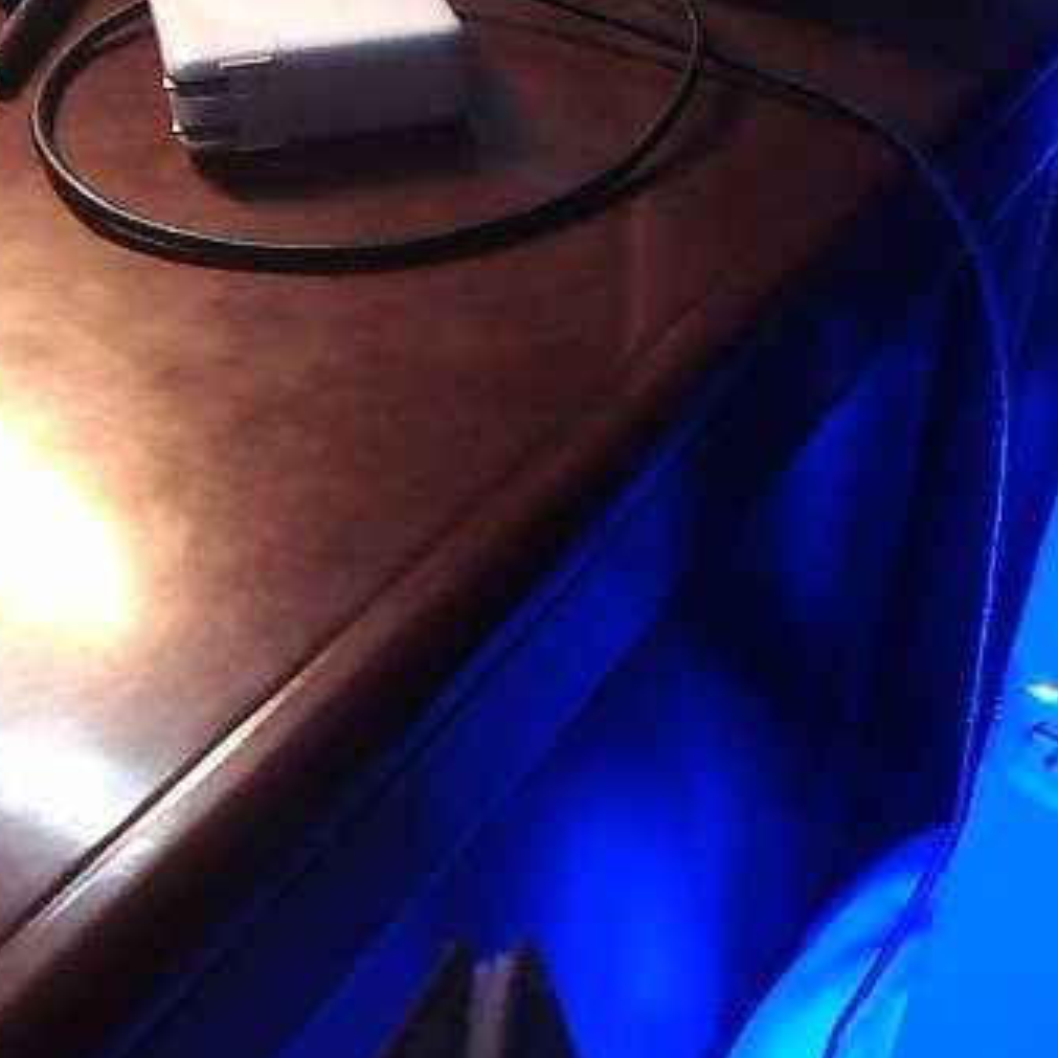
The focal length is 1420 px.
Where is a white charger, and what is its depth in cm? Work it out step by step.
Location: (287, 42)
Opposite edges: (166, 59), (459, 25)
Apparent size = √((459 − 166)² + (59 − 25)²) = 295 px
True size ≈ 7.7 cm
Depth = focal length × true size / apparent size = 1420 × 7.7 / 295 = 37.1 cm
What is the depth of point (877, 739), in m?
0.993
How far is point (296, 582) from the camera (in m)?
0.257
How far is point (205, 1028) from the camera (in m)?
0.218
